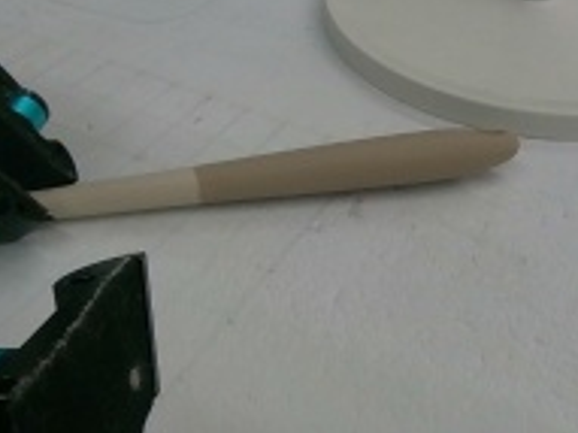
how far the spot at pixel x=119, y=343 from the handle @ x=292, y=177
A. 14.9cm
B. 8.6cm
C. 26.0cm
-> A.
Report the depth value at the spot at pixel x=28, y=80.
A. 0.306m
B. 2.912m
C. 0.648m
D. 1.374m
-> A.
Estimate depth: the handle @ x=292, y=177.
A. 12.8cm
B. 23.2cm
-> B.
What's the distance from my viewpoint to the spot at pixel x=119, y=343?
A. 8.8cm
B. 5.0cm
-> A.
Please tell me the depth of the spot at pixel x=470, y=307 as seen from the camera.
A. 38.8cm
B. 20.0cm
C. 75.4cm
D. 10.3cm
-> B.
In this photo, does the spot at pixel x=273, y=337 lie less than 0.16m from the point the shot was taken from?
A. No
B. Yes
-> A.
